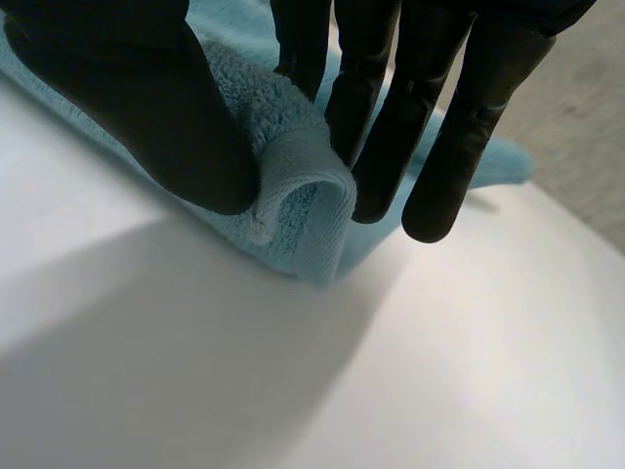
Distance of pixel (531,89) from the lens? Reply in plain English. Around 563 mm.
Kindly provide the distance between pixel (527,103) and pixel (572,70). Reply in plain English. About 65 mm.
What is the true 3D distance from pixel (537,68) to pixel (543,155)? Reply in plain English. 127 mm
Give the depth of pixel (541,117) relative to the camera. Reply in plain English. The depth is 569 mm.
